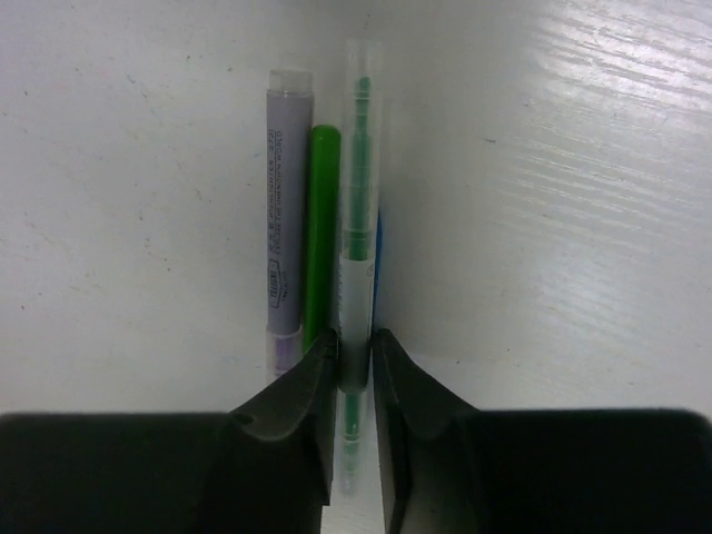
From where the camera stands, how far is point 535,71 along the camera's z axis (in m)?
0.104

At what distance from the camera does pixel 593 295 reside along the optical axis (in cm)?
12.5

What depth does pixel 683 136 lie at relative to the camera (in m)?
0.103

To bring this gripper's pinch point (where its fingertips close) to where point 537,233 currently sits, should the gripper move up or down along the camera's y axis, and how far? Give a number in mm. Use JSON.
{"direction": "up", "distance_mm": 33}

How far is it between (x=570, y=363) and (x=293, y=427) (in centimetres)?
10.4

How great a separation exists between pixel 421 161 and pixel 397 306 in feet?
0.154

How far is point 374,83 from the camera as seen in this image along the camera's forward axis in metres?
0.113

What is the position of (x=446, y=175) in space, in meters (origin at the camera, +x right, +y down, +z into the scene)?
(0.023, -0.026, 0.119)

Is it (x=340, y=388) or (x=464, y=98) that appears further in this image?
(x=340, y=388)

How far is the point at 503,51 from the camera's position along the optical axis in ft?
0.339

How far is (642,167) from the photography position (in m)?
0.108

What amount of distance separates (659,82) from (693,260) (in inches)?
1.88

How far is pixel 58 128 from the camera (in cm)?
14.0

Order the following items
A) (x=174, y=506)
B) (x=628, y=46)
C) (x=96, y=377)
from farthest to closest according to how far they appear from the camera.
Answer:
(x=96, y=377) → (x=628, y=46) → (x=174, y=506)

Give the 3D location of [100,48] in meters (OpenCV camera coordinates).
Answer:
(-0.075, -0.064, 0.125)

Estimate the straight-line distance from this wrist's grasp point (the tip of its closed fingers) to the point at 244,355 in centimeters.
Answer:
4.7

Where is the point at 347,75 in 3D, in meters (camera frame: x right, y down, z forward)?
(-0.004, -0.051, 0.113)

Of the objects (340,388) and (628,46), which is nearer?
(628,46)

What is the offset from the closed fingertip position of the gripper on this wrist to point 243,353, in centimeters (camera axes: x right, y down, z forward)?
(-4.3, 0.8, 1.7)

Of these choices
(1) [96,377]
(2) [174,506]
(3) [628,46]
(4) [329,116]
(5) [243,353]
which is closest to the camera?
(2) [174,506]

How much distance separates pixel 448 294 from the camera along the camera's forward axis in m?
0.135

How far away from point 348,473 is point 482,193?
0.424 ft

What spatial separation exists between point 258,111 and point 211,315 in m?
0.077

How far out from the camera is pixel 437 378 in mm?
151

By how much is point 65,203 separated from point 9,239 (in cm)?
3.6

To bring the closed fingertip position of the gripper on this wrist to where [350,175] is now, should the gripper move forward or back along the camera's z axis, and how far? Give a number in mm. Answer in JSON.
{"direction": "back", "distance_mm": 30}

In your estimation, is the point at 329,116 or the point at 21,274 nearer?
the point at 329,116
